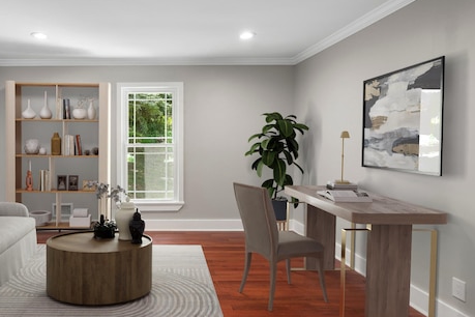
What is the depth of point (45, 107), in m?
5.943
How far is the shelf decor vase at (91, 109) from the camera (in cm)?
600.4
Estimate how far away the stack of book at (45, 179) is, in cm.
597.7
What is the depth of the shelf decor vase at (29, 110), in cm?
595.3
